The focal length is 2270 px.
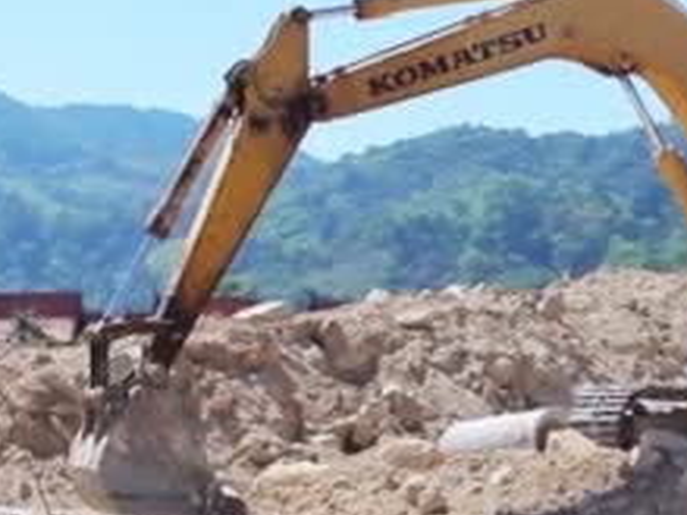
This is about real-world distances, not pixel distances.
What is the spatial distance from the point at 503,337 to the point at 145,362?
10244 millimetres

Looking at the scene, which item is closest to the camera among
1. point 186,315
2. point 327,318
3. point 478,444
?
point 186,315

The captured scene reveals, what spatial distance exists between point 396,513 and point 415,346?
29.0 feet

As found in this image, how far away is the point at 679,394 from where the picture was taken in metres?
12.6

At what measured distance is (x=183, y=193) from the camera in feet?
35.1

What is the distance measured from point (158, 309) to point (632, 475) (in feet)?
7.75

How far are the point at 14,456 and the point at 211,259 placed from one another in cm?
650

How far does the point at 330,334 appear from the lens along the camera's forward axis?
64.1ft

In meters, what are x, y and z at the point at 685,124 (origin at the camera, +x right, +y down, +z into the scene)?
(1.84, -0.72, 12.15)

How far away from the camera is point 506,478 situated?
10903 millimetres

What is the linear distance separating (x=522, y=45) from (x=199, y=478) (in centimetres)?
284

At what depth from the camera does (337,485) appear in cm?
1186

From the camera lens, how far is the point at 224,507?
34.2 feet

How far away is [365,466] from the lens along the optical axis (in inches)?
482

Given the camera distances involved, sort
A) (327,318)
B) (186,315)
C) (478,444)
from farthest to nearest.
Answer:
1. (327,318)
2. (478,444)
3. (186,315)

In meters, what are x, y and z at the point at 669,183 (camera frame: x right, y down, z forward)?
(1.74, -0.39, 12.07)

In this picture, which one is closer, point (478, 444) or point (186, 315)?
point (186, 315)

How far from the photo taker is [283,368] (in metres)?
18.6

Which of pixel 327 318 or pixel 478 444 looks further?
pixel 327 318

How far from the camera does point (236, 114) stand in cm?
1090

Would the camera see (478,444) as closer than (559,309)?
Yes

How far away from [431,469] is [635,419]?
1338mm

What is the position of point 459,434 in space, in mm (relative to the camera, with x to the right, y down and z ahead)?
(679, 1037, 13266)
